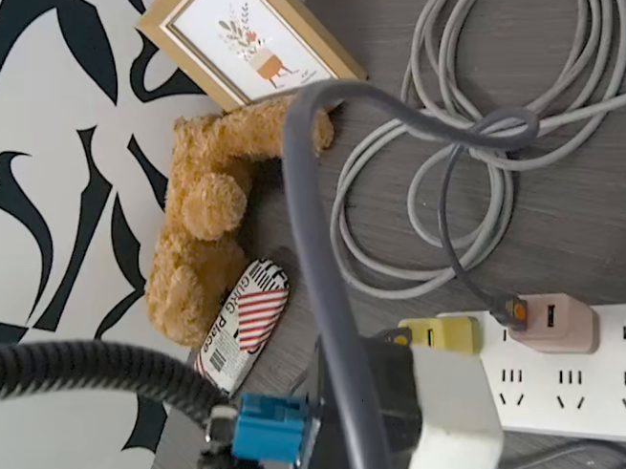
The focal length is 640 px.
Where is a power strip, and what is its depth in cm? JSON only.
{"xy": [624, 397], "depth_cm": 37.9}
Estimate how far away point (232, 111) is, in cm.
68.2
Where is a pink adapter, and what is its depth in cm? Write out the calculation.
Position in the image: (552, 326)
Endpoints: (513, 323), (598, 323)
Apparent span = 598 - 513 = 85 px
Physical span ≈ 5.2 cm
Depth = focal length · physical span / apparent span = 640 · 5.2 / 85 = 39.2 cm
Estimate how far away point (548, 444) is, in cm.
43.0
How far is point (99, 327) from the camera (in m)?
0.731
